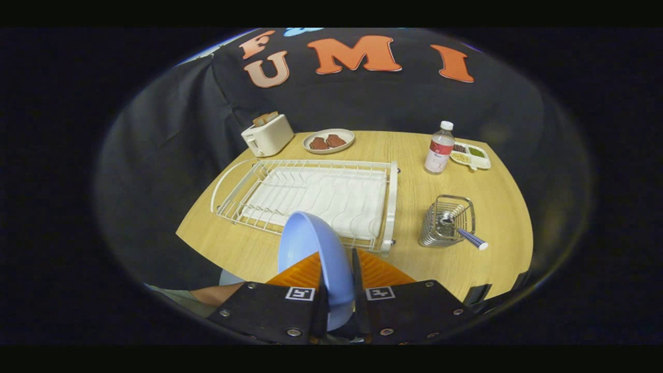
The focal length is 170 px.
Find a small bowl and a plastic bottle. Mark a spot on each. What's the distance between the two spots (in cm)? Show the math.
Small bowl: pixel (344, 133), depth ≈ 61.9 cm
Plastic bottle: pixel (443, 140), depth ≈ 33.0 cm
Gap in the image plane ≈ 25.5 cm
Depth gap = 61.9 − 33.0 = 28.9 cm
Total distance = √(gap in the image plane² + depth gap²) = √(25.5² + 28.9²) = 38.5 cm
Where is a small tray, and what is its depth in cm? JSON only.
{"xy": [466, 158], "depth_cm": 42.3}
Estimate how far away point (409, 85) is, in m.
0.485
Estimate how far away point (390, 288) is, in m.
0.075
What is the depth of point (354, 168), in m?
0.489
